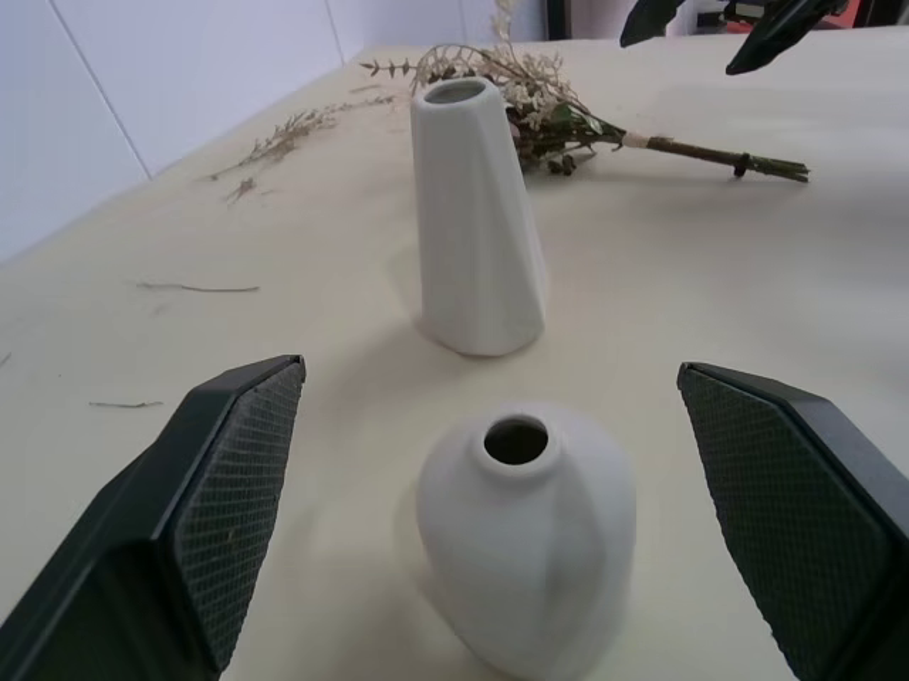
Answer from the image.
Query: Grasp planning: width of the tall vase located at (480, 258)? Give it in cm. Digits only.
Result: 5.6
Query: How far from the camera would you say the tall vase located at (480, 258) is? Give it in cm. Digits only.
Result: 27.8
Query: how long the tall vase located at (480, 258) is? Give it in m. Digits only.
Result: 0.138
